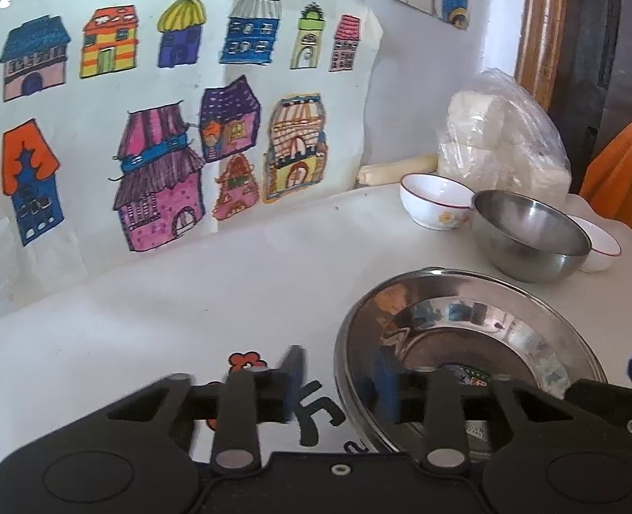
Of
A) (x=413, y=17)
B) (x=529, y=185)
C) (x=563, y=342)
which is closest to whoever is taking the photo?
(x=563, y=342)

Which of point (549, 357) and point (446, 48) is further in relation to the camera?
point (446, 48)

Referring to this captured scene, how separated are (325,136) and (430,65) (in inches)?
8.77

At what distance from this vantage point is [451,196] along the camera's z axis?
1.249 ft

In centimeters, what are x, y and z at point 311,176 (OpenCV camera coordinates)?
(-0.5, -8.3, 36.5)

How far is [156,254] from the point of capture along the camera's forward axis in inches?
10.24

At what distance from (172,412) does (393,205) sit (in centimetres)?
33.7

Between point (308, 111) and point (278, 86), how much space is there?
46mm

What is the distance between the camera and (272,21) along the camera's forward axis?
0.252 m

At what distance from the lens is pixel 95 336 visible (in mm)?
191

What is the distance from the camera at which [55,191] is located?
0.192 metres

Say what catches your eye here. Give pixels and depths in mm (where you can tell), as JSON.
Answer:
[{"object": "white counter", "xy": [193, 303], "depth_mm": 230}, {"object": "steel bowl", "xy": [530, 238]}, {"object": "plastic bag", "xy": [501, 139], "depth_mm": 387}]

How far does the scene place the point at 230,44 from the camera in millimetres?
235

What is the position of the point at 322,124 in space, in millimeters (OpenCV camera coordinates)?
(5, -134, 349)

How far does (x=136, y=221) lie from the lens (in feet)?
0.824

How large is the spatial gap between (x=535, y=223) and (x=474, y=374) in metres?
0.213

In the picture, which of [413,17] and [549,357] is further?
[413,17]

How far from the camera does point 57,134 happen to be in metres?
0.177
